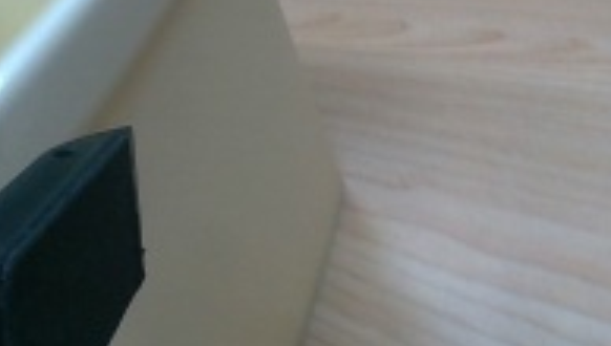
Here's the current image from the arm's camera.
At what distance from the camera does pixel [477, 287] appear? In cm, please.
The depth of pixel [477, 287] is 22.8 centimetres.

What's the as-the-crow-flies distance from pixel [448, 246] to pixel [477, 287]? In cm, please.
The Euclidean distance from pixel [448, 246] to pixel [477, 287] measures 2.0 centimetres.

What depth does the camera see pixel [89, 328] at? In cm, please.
The estimated depth of pixel [89, 328] from the camera is 8.2 centimetres.

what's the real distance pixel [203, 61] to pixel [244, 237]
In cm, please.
The distance separating pixel [203, 61] and pixel [244, 237] is roughly 5.4 centimetres.

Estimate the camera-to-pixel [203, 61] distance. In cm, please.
The distance from the camera to pixel [203, 61] is 17.8 centimetres.

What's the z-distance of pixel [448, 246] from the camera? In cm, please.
Relative to the camera, pixel [448, 246] sits at a depth of 24.2 centimetres.

